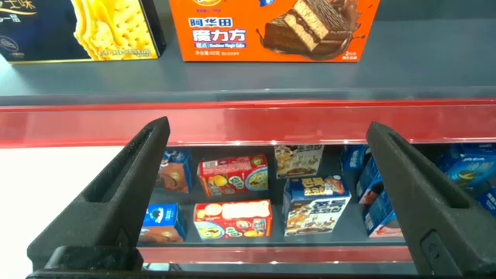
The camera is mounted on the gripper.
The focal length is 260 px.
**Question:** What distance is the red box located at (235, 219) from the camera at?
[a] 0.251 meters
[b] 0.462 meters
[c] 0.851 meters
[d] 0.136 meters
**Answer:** b

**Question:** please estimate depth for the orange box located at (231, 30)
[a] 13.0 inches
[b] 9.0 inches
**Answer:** b

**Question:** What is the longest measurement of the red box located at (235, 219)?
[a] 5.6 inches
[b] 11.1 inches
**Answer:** a

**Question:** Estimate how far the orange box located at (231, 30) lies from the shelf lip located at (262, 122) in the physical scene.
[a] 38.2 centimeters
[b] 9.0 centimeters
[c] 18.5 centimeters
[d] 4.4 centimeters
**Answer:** b

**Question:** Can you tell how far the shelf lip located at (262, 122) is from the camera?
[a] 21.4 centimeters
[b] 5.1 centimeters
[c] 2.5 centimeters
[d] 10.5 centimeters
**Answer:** a

